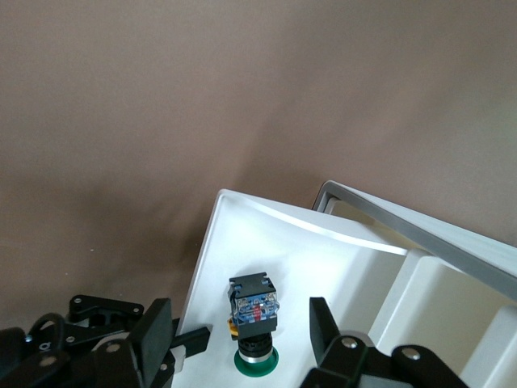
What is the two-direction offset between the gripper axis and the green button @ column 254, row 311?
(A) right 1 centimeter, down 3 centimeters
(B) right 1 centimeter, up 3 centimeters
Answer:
A
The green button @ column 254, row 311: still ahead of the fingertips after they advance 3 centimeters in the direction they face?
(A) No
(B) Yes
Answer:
B
